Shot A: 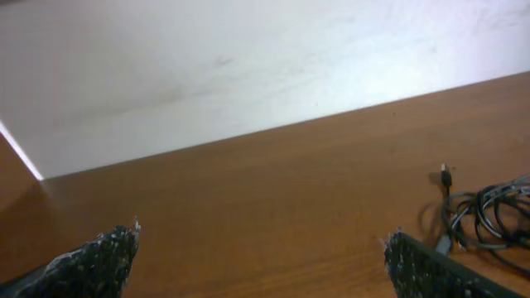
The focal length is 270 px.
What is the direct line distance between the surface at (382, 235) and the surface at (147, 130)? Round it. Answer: 54cm
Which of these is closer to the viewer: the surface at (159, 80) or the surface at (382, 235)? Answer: the surface at (382, 235)
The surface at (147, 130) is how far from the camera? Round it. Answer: 63cm
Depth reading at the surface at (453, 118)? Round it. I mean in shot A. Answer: 50cm
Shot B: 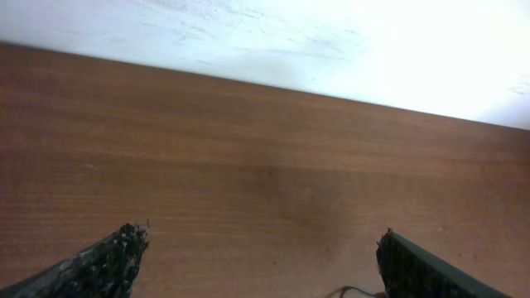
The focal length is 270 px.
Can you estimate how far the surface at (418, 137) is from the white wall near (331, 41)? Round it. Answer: 31cm
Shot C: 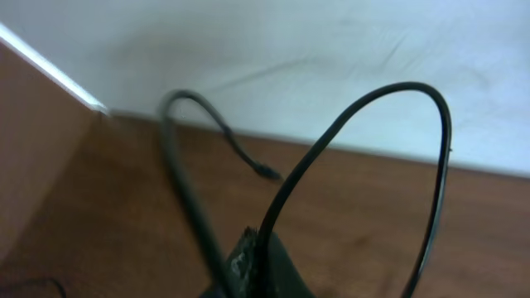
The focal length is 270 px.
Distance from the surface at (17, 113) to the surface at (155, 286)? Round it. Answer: 28cm
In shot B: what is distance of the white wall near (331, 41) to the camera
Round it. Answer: 39cm
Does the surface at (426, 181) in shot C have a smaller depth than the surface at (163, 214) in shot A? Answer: yes
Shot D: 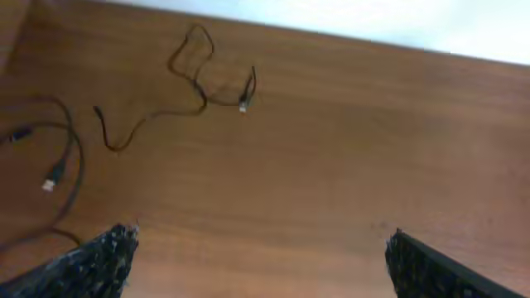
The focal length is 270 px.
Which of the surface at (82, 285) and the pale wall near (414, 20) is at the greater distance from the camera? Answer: the pale wall near (414, 20)
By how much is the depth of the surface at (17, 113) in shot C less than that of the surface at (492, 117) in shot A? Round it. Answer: 13cm
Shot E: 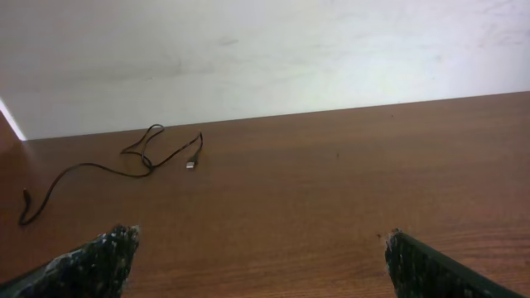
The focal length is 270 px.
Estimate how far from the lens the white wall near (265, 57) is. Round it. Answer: 57cm
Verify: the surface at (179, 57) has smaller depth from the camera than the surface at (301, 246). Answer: no
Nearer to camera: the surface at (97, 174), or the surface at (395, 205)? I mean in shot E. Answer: the surface at (395, 205)
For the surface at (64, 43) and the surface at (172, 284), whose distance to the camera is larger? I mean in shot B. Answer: the surface at (64, 43)
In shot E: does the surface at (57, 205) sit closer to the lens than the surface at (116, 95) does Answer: yes
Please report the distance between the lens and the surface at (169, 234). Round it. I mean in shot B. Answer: 34cm
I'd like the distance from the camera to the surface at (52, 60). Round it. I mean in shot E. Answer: 55cm
